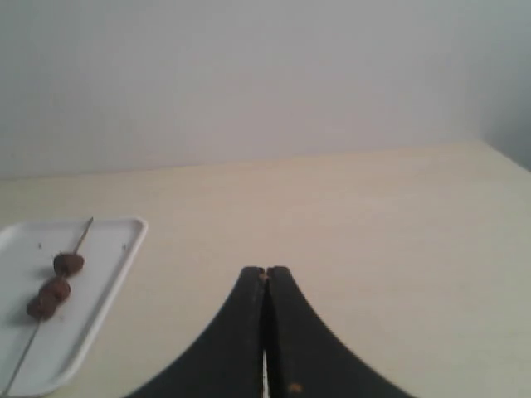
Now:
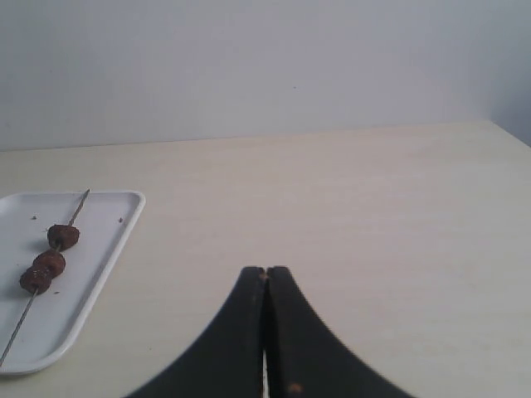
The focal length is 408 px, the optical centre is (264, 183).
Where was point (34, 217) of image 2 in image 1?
[39, 246]
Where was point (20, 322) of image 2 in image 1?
[27, 348]
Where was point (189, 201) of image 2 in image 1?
[190, 226]
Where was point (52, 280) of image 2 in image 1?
[57, 307]
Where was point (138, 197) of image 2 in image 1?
[141, 224]
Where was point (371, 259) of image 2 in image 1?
[367, 279]
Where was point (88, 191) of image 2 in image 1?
[91, 218]
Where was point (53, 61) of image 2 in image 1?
[58, 95]
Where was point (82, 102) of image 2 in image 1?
[85, 133]
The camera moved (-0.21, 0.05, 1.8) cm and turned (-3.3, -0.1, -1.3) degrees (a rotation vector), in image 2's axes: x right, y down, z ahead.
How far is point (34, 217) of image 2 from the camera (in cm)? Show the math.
Match in image 1: (39, 246)
Lens distortion: small
Corrected for the turn = (39, 246) rotated by (3.3, 0.1, 1.3) degrees = (40, 217)
Parallax in x = 40 - 34 = 6 px, too small to triangulate
Depth ~ 49.5 cm
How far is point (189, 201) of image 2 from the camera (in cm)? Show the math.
Match in image 1: (190, 226)
Lens distortion: small
Corrected for the turn = (190, 226) rotated by (3.3, 0.1, 1.3) degrees = (190, 201)
Parallax in x = 190 - 189 = 1 px, too small to triangulate
Depth ~ 52.0 cm
